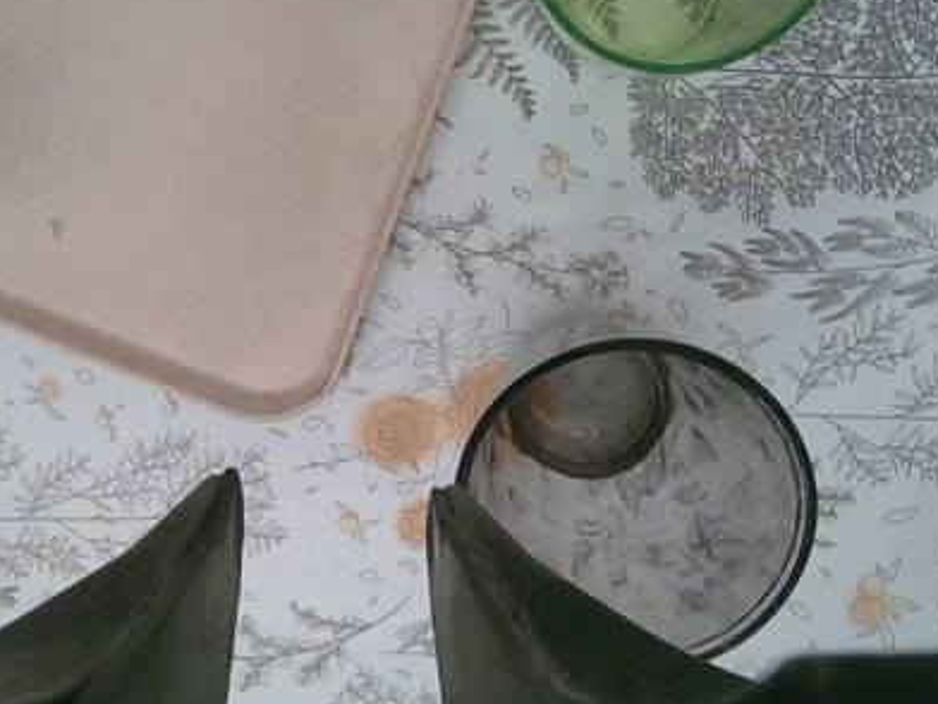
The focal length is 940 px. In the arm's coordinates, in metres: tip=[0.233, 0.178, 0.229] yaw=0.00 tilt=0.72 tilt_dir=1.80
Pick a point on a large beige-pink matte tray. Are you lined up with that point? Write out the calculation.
Large beige-pink matte tray: at (144, 44)
Spot straight below the gripper: (453, 336)
Gap right in the picture ≈ -0.119 m
Gap up in the picture ≈ 0.109 m
Picture right, in the arm's axes = (cos(yaw), sin(yaw)) = (cos(0.00), sin(0.00)) = (1.000, 0.000)
Picture up, in the arm's axes = (-sin(yaw), cos(yaw)) = (0.000, 1.000)
Move = gap right × picture right + gap up × picture up = -0.119 × (1.000, 0.000) + 0.109 × (0.000, 1.000) = (-0.119, 0.109) m
Goal = tip + move = (0.233, 0.178) + (-0.119, 0.109) = (0.114, 0.287) m
Length of the move = √((-0.119)² + 0.109²) = 0.161 m
Lined up (within 0.02 m)? 0.161 ≥ 0.02, so no
